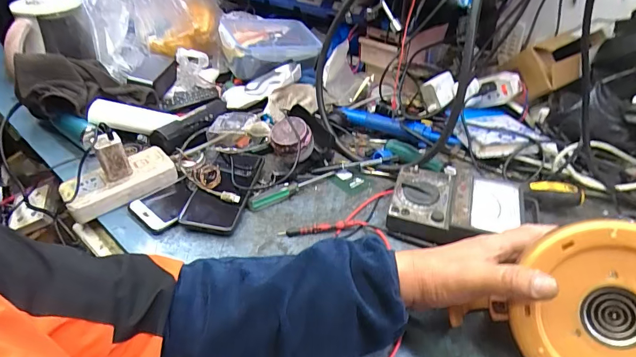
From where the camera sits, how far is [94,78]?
67.9 centimetres

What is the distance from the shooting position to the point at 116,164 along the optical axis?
55.0cm

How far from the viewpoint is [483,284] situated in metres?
0.323

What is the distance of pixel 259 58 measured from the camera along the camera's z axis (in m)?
0.787

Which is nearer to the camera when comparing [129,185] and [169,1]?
[129,185]

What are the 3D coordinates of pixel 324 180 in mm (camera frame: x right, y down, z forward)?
(9, 3, 620)

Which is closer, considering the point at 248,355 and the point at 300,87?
the point at 248,355

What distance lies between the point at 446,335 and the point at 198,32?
69.1 cm

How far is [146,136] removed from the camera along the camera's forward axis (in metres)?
0.678

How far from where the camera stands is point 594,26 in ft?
2.128

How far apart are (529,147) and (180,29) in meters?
0.661

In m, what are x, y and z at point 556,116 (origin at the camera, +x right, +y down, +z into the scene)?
(0.377, -0.097, 0.632)

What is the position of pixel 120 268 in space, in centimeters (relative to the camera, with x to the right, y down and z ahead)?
(-16.9, 7.7, 34.3)

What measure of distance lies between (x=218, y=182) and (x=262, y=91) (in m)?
0.219

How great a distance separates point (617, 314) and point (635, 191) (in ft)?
1.131

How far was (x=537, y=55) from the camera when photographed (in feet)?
2.080

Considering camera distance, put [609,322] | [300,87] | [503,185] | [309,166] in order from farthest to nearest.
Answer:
[300,87] > [309,166] > [503,185] > [609,322]

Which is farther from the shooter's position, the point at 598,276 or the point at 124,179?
the point at 124,179

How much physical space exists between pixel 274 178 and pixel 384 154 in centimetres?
18.4

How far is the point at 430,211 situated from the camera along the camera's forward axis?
1.670 ft

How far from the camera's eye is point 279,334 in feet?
1.139

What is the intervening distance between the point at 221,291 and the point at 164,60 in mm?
591

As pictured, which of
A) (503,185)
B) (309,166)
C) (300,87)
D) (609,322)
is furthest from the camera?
(300,87)
